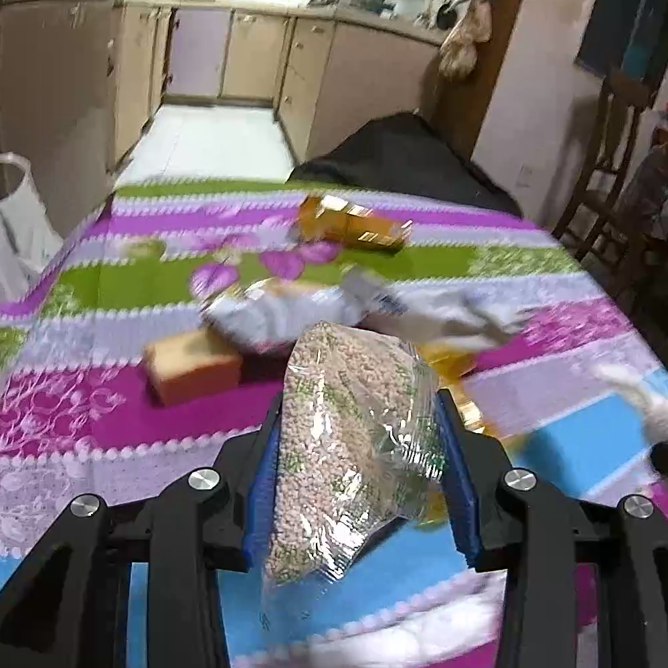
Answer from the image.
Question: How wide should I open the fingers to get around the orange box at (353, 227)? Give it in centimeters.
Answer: 4.2 cm

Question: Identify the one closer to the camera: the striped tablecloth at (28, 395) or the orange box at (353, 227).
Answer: the striped tablecloth

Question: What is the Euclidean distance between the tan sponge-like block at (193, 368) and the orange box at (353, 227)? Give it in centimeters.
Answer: 21.8 cm

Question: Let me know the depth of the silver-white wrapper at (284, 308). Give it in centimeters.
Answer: 22.5 cm

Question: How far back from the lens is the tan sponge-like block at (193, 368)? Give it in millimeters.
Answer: 212 mm

